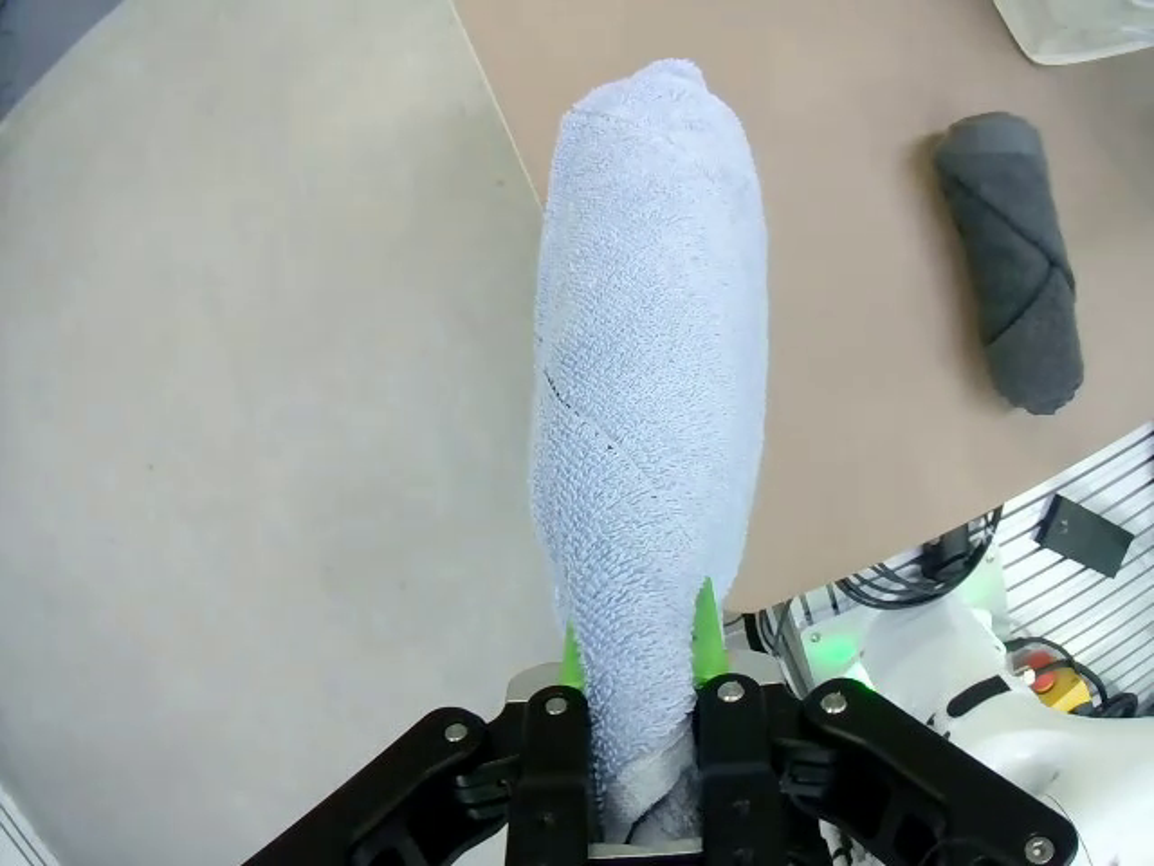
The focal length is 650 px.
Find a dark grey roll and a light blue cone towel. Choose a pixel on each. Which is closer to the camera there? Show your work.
Dark grey roll: at (1014, 258), depth ≈ 34.7 cm
Light blue cone towel: at (650, 415), depth ≈ 13.6 cm
Compare the depths: 13.6 < 34.7
Answer: light blue cone towel
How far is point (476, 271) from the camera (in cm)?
128.1
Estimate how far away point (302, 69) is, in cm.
122.7
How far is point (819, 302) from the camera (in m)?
0.430
